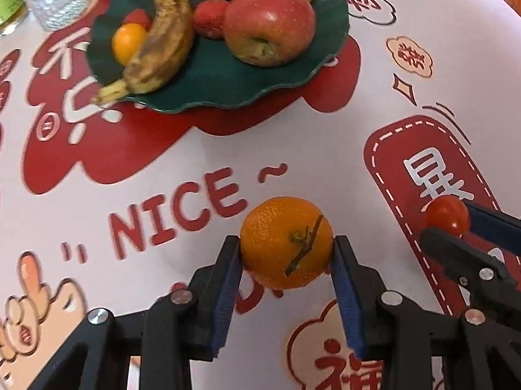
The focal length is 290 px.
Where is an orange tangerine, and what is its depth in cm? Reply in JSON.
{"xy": [286, 248], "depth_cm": 9.8}
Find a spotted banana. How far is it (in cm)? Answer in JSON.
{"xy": [161, 39], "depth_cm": 17.1}
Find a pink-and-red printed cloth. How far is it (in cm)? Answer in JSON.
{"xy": [200, 202], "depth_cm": 17.2}
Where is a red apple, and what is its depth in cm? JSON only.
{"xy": [269, 23], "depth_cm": 16.5}
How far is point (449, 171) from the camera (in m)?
0.194
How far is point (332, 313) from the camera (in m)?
0.150
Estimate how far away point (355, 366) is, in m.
0.137
